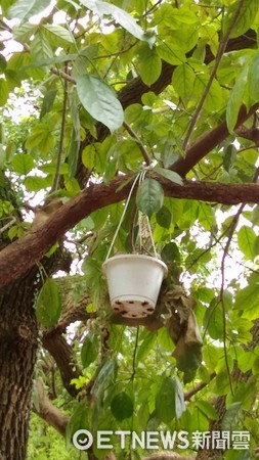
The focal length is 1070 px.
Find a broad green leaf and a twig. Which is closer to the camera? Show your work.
Broad green leaf: pixel (235, 99), depth ~ 226.4 cm
Twig: pixel (61, 138), depth ~ 299.9 cm
Depths: 226.4 < 299.9
Closer: broad green leaf
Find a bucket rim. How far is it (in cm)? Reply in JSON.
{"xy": [135, 257], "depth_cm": 265.3}
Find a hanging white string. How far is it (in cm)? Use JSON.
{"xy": [140, 180], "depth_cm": 273.6}
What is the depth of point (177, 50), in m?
2.875
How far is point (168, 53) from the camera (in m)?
2.882
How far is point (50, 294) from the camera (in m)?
3.149
